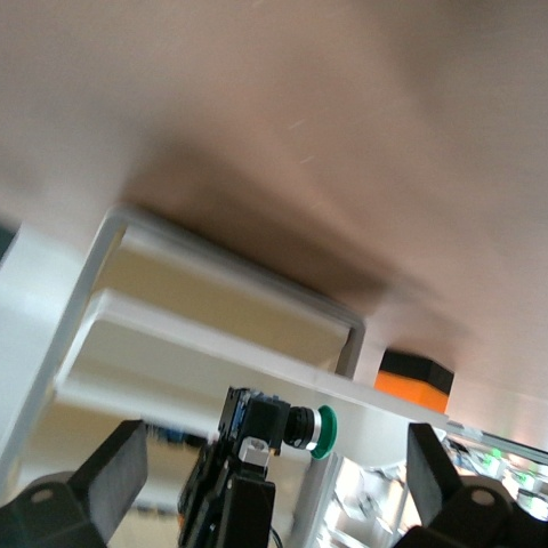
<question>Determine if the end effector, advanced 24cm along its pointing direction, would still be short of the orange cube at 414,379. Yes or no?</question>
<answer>Yes.</answer>
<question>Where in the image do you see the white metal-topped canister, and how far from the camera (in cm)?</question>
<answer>Not in the image.</answer>
